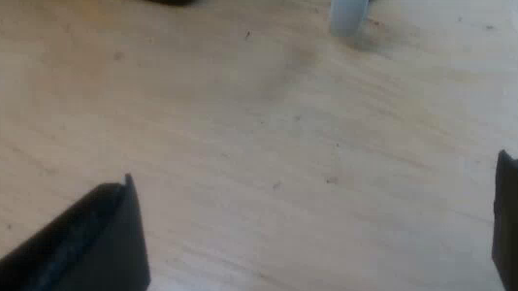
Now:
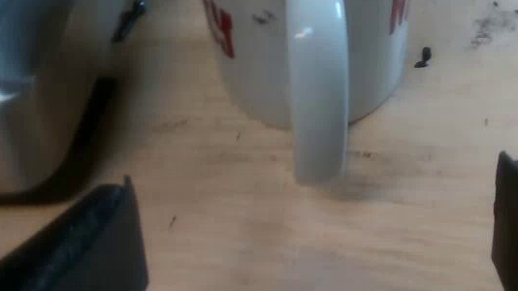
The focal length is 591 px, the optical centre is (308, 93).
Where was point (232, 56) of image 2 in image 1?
out of view
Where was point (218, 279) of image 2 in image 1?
[270, 77]
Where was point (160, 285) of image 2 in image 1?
[236, 72]
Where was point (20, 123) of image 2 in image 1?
out of view
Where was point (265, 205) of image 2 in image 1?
[305, 40]
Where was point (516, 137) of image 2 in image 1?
[474, 33]
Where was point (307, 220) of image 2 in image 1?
[328, 55]
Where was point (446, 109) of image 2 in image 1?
[436, 3]
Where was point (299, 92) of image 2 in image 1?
out of view
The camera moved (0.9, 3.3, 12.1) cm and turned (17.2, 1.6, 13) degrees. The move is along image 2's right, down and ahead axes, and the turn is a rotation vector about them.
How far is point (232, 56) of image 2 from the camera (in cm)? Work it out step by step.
Same point in image 1: out of view, so can't triangulate
Estimated depth ~ 21.7 cm
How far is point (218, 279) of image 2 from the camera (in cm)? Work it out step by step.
Same point in image 1: (270, 77)
Lens distortion: small
With the camera's turn undone = (270, 77) rotated by (-17.2, -1.6, -13) degrees = (270, 269)
Shift in x = 270 - 218 = 52 px
Pixels from centre = 270 - 308 = -38 px
Depth = (focal length * move right - pixels from centre * move ahead) / shift = (591 * 0.9 - (-38) * 12.1) / 52 = (531.9 - (-459.8)) / 52 = 991.7 / 52 = 19.1 cm
